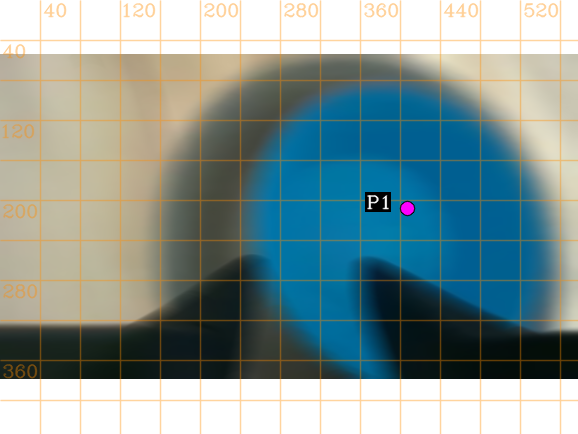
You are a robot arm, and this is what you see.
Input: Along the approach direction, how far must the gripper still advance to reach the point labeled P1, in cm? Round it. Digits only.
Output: 4
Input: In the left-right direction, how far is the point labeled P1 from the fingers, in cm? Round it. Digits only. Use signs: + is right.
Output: +5
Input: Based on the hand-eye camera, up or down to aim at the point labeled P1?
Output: up
